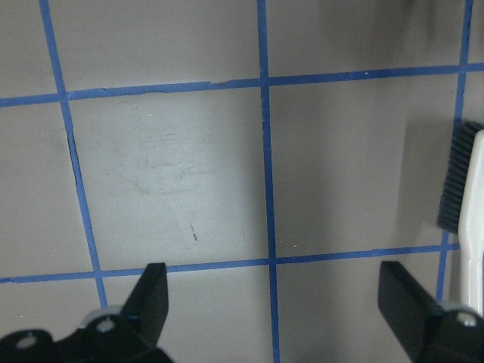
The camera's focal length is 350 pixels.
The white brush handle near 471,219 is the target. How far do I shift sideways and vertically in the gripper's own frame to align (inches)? You'd move 9.9 inches right and 2.5 inches down.
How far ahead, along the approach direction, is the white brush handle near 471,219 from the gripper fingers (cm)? Approximately 26.4 centimetres.
